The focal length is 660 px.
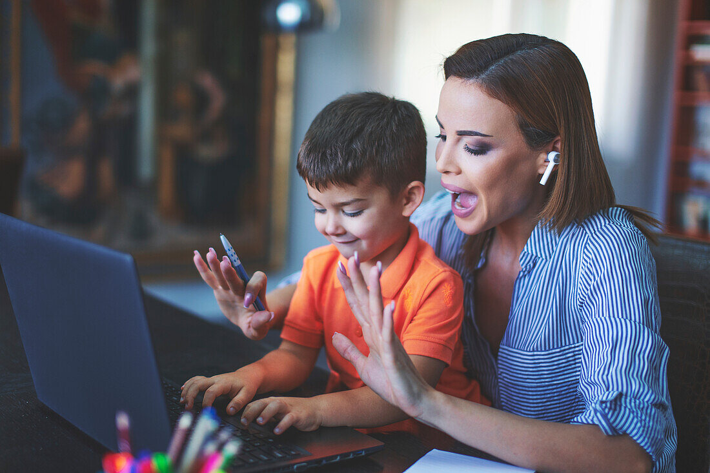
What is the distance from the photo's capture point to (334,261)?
1.18 meters

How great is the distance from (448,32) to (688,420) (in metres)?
2.81

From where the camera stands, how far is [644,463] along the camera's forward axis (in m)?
0.86

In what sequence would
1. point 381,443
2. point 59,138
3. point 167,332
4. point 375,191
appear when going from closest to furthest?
point 381,443 < point 375,191 < point 167,332 < point 59,138

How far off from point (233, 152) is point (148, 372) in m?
3.21

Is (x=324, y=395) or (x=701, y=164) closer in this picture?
(x=324, y=395)

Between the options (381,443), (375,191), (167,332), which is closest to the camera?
(381,443)

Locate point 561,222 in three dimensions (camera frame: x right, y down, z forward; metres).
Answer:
(0.34, -0.02, 1.10)

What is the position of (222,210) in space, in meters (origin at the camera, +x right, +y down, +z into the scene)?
(-0.76, -0.15, 3.78)

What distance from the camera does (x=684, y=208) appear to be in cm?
360

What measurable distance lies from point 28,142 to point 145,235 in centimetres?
74

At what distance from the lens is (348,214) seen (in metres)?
1.04

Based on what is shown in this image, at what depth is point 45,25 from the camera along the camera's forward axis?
3066mm

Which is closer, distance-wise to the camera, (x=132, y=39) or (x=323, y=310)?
(x=323, y=310)

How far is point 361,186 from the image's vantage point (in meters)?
1.03

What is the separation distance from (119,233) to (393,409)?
9.30 ft

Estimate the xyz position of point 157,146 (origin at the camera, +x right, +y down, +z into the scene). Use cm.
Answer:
(-104, -47, 346)

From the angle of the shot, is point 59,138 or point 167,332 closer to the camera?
point 167,332

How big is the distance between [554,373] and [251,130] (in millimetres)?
2946

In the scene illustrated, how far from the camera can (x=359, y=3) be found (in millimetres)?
3820

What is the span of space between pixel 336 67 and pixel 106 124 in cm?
137

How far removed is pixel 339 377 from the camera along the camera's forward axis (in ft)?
3.79

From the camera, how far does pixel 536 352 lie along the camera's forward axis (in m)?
1.13
